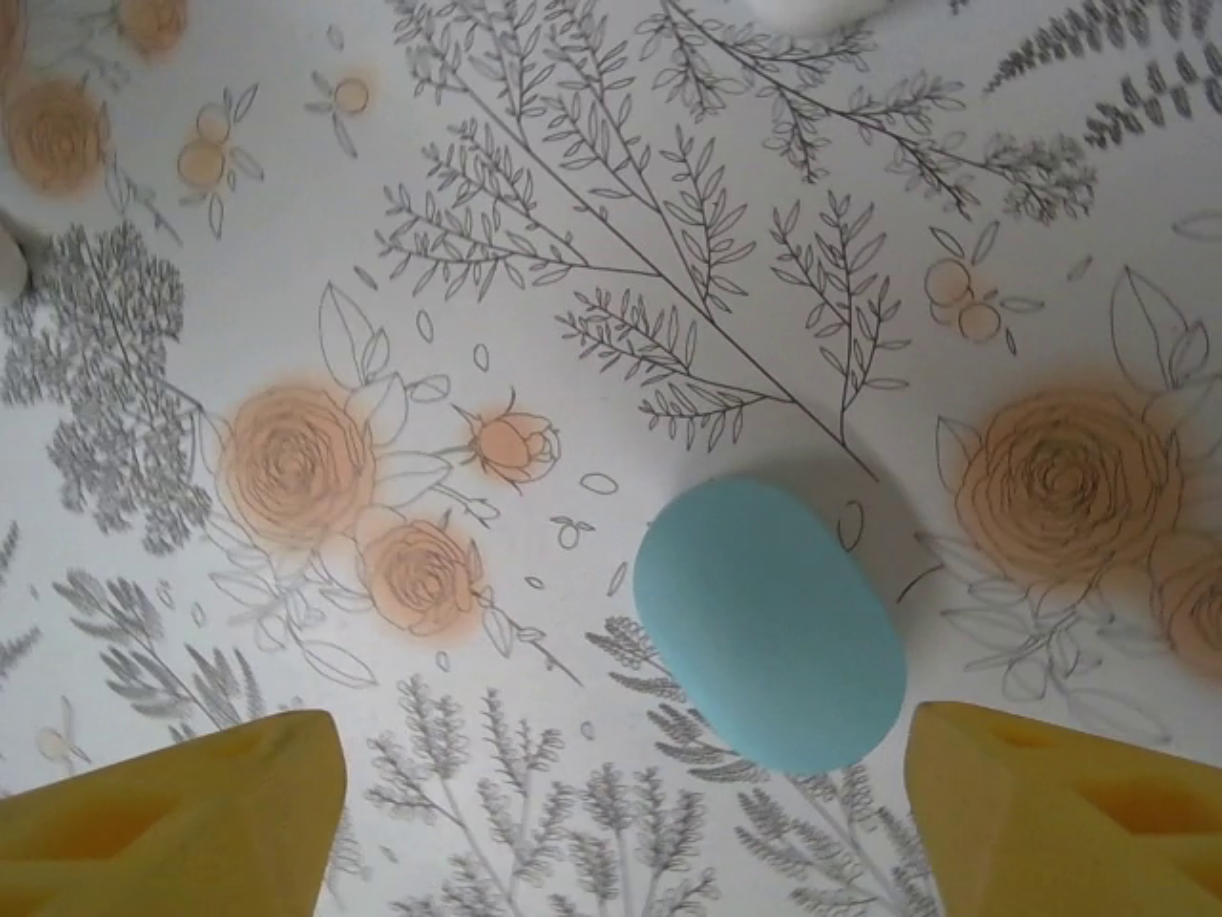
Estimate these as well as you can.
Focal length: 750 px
Estimate the closed teal charging case's real width, not how big it looks in the image. Answer in meters. -> 0.041
Compute the real length of the closed teal charging case. Answer in meters. -> 0.059
Estimate how far from the lens the closed teal charging case is. Answer in meters. -> 0.138
